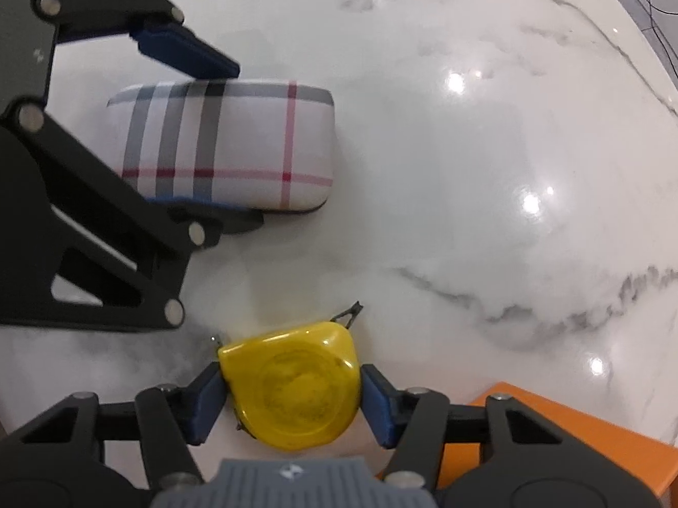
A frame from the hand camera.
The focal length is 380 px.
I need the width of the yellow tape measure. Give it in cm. 4.5 cm
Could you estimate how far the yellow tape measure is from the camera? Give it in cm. 12.8 cm
